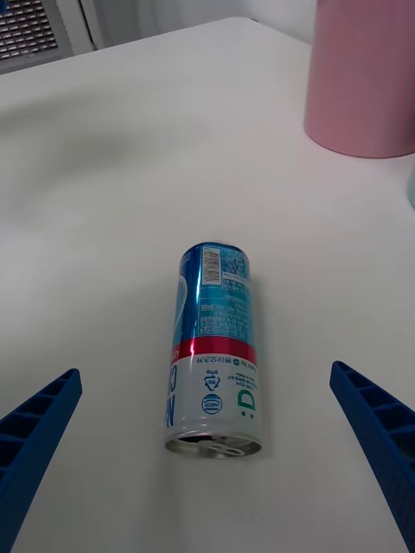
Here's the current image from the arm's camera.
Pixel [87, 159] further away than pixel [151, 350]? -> Yes.
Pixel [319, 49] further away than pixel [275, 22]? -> No.
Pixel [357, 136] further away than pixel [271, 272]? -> Yes.
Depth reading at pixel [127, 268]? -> Approximately 30.1 cm.
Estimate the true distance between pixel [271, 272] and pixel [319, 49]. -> Approximately 24.4 cm.
